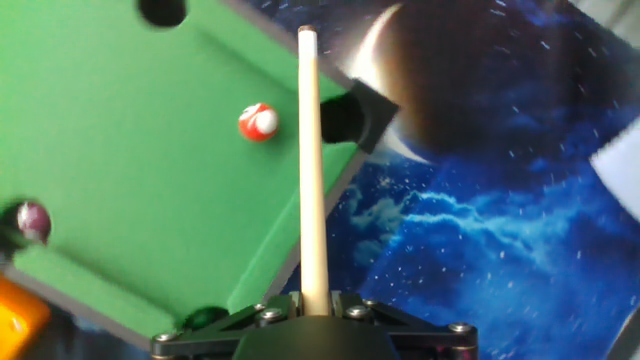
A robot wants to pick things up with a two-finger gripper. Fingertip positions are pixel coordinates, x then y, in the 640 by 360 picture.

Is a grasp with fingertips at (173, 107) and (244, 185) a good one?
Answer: No

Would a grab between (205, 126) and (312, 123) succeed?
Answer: Yes

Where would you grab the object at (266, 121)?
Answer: [[241, 152], [277, 93]]

